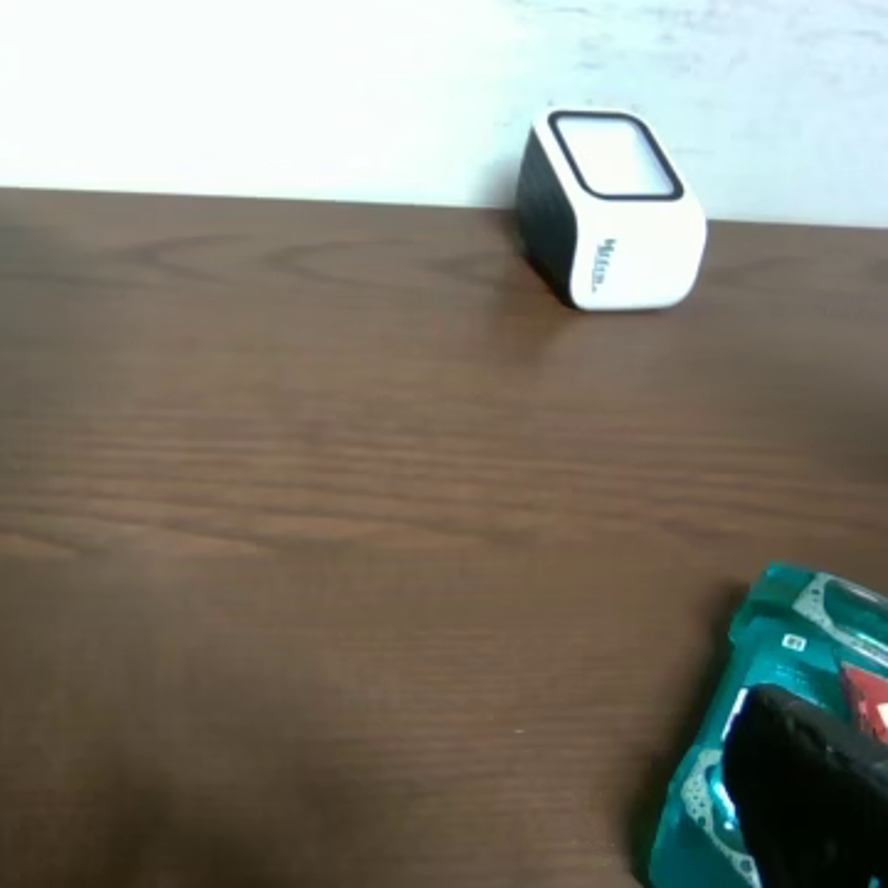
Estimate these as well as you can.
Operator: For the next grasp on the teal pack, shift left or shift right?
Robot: right
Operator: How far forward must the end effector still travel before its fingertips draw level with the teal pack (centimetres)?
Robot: 13.5 cm
